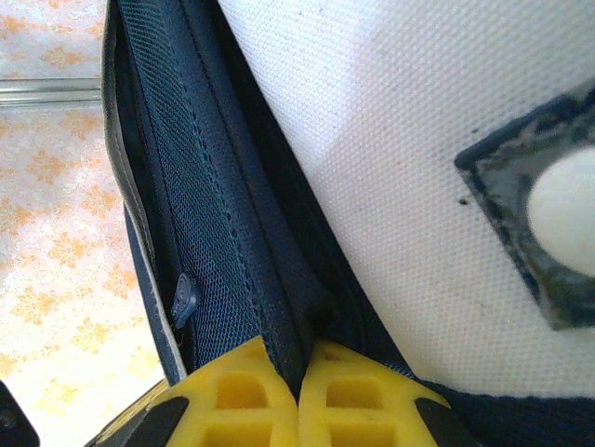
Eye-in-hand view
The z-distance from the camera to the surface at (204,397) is 2.5 inches.
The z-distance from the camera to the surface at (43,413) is 21.0 inches.
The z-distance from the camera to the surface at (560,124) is 1.6 inches.
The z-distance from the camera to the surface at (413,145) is 2.1 inches.
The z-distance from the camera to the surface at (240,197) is 2.8 inches.
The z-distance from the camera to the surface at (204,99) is 3.1 inches.
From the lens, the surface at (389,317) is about 2.9 inches away.
